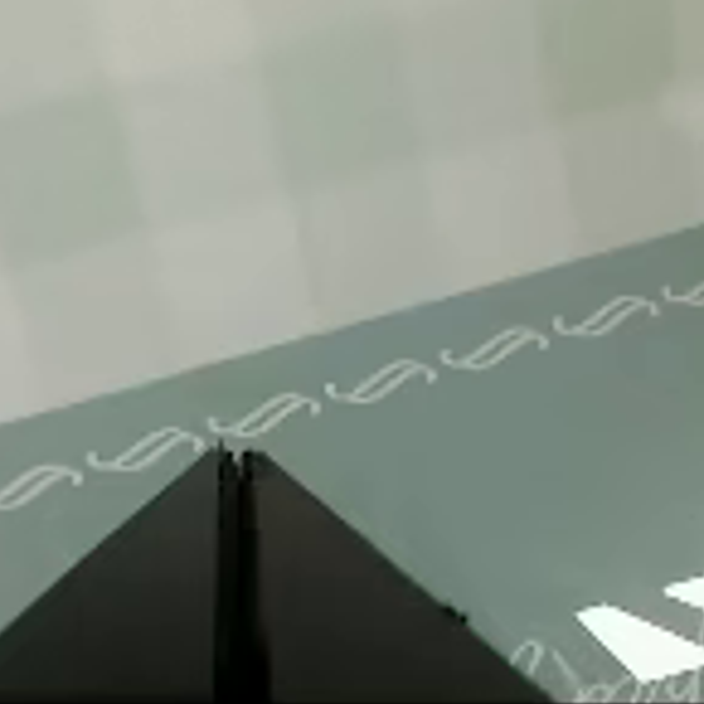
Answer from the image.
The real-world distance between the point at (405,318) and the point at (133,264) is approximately 7.8 cm.
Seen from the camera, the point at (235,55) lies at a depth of 30.2 cm.
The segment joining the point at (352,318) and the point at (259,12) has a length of 8.7 cm.
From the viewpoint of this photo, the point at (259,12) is 30.1 cm away.
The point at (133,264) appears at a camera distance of 30.8 cm.
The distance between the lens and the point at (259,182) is 31.2 cm.
